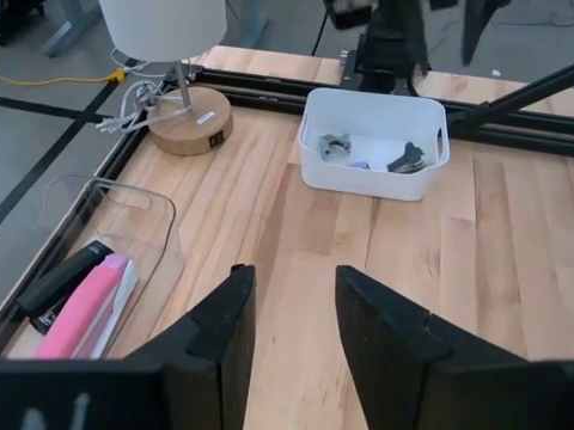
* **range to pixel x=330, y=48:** 2.398 meters
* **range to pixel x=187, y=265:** 0.496 meters
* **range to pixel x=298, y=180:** 0.588 meters
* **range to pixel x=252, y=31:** 2.389 meters
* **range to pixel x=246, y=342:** 0.084 meters
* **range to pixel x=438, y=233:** 0.533 meters
